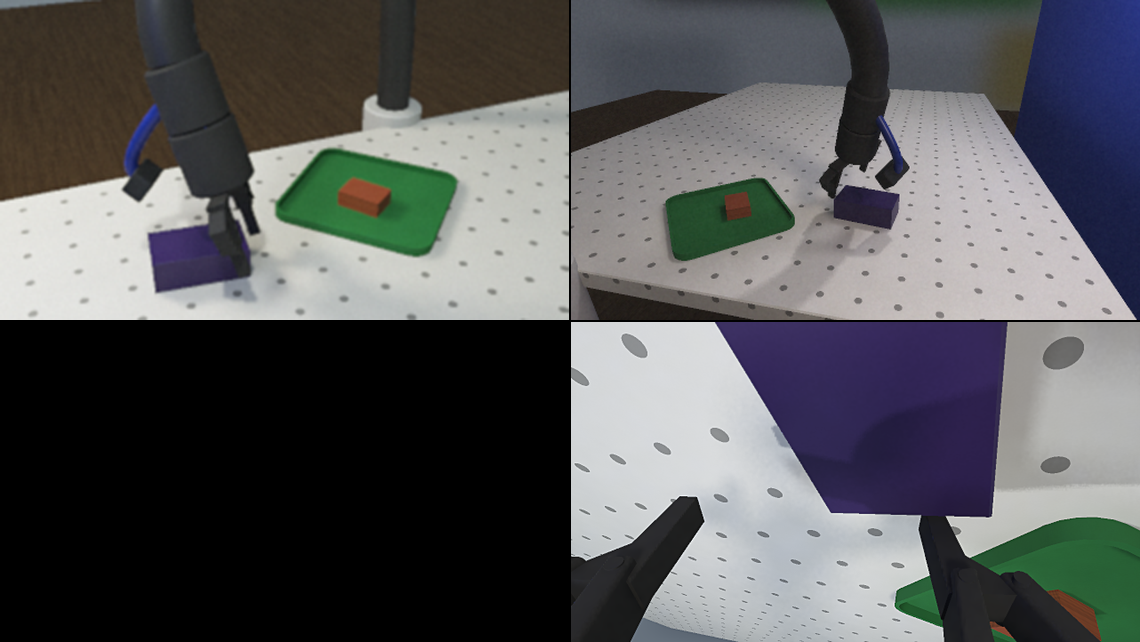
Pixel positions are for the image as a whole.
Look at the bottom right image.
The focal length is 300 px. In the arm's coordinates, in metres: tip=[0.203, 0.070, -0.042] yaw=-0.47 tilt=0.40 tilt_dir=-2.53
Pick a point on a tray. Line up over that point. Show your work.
Tray: at (1063, 571)
Going straight down, the gripper lands at: (836, 445)
Gap right in the picture: about 0.136 m
Gap up in the picture: about -0.067 m
Picture right, in the arm's axes = (cos(yaw), sin(yaw)) = (cos(-0.47), sin(-0.47)) = (0.892, -0.453)
Picture up, in the arm's axes = (-sin(yaw), cos(yaw)) = (0.453, 0.892)
Move = gap right * picture right + gap up * picture up = 0.136 * (0.892, -0.453) + (-0.067) * (0.453, 0.892) = (0.091, -0.121) m
Target = tip + move = (0.203, 0.070) + (0.091, -0.121) = (0.294, -0.051) m
Distance to move = sqrt(0.091^2 + (-0.121)^2) = 0.151 m
Lined up before the move (within 0.02 m)? 0.151 >= 0.02, so no
